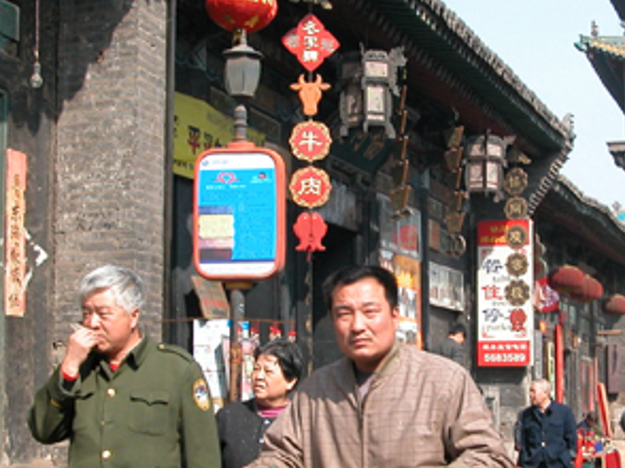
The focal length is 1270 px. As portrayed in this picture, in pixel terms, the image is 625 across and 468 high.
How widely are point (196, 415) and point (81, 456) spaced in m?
0.41

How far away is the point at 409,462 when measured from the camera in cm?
364

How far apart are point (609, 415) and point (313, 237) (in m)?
18.3

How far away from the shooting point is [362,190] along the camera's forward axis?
14711mm

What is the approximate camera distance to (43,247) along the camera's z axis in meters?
9.32

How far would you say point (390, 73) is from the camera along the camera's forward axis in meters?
12.6

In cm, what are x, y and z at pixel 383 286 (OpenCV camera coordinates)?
(22, 16, 384)

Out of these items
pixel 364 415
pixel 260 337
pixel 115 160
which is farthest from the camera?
pixel 260 337

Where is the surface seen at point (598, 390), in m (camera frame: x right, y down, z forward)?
(6.18, 3.37, 27.07)

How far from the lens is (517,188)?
60.2ft

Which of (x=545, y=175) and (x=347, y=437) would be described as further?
(x=545, y=175)

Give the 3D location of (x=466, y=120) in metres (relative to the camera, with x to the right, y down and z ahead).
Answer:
(2.05, -1.51, 16.92)

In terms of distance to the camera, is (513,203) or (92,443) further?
(513,203)

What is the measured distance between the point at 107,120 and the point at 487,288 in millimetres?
10322

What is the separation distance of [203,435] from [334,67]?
944 cm

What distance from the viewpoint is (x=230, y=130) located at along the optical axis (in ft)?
38.3

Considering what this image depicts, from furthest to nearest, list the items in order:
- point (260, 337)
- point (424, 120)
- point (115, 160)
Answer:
point (424, 120) > point (260, 337) > point (115, 160)

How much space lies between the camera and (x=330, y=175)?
44.7 ft

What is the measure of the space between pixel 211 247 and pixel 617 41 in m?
28.4

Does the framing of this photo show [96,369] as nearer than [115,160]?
Yes

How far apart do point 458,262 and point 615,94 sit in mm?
21095

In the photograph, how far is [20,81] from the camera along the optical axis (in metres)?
9.27

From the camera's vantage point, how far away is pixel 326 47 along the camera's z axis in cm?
1113
